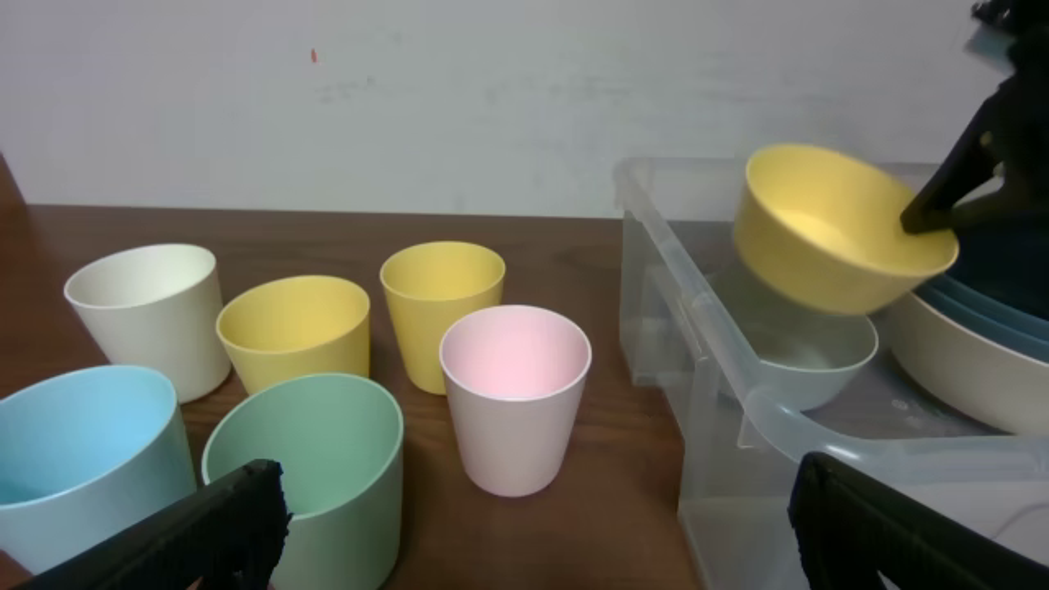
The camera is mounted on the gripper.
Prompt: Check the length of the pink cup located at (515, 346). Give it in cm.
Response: Around 9.9 centimetres, longest side.

